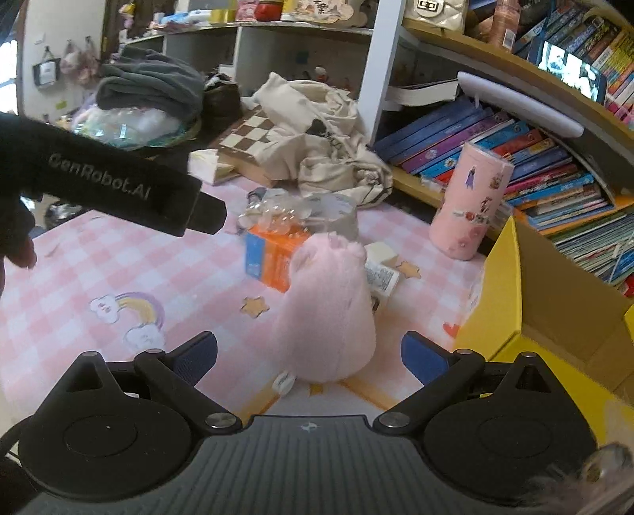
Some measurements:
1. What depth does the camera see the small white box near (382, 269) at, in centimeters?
26.8 cm
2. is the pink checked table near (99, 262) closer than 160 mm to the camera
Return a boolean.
false
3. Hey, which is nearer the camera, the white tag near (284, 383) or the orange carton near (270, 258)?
the white tag
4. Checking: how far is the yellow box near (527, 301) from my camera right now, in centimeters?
30.5 cm
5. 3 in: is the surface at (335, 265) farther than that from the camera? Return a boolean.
true
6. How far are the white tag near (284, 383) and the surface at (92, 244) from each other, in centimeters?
29.1 cm
